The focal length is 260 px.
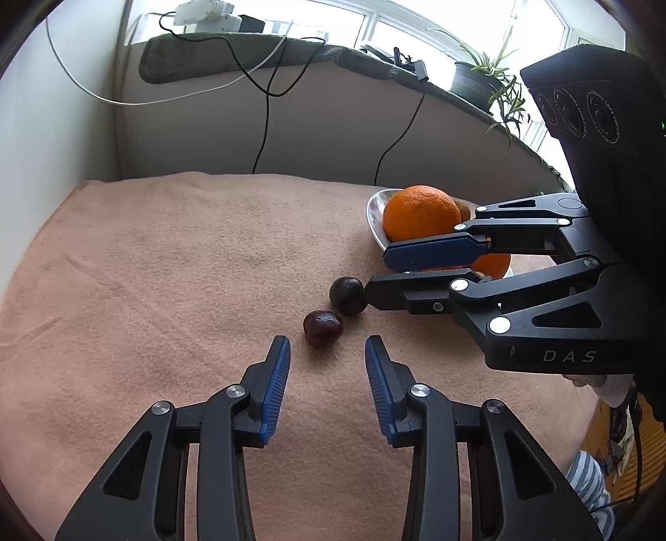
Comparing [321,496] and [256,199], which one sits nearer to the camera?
[321,496]

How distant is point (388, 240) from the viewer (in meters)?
0.22

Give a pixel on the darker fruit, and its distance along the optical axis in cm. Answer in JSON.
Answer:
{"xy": [348, 294], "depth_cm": 17.0}

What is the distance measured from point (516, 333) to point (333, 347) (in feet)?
0.38

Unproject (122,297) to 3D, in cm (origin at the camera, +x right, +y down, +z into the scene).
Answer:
(-14.3, 1.4, 13.6)

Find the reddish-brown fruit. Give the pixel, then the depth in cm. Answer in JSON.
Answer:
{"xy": [322, 327], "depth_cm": 15.0}

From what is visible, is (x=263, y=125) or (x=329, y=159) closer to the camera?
(x=263, y=125)

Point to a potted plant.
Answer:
[487,79]

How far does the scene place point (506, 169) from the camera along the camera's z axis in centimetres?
57.4

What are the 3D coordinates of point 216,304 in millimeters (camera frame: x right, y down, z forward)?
(-74, 18, 158)

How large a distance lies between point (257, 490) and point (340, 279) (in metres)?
0.14

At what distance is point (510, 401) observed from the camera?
150mm

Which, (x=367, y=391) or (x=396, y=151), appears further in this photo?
(x=396, y=151)

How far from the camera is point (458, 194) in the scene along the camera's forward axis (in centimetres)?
59.6

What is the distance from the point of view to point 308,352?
15.3cm

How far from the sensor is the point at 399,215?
204 millimetres

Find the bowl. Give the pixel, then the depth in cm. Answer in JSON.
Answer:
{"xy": [374, 209], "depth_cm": 23.8}

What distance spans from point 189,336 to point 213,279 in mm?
48

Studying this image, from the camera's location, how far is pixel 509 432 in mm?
51

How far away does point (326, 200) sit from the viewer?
0.28 meters

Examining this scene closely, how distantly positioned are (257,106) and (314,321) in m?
0.35
